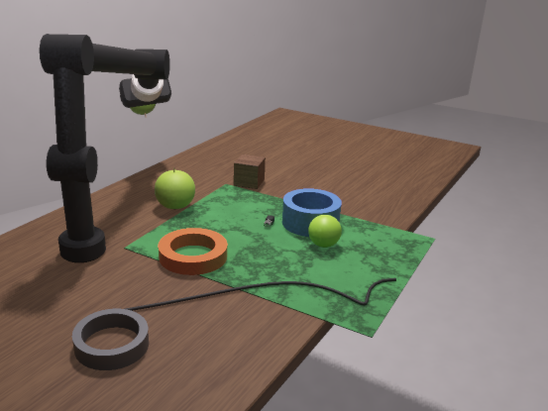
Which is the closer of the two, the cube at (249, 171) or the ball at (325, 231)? the ball
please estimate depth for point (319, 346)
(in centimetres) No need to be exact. 223 cm
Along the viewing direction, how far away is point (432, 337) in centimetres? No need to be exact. 232 cm
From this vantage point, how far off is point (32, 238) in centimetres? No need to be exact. 101 cm
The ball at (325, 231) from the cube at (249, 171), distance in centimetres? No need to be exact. 29 cm
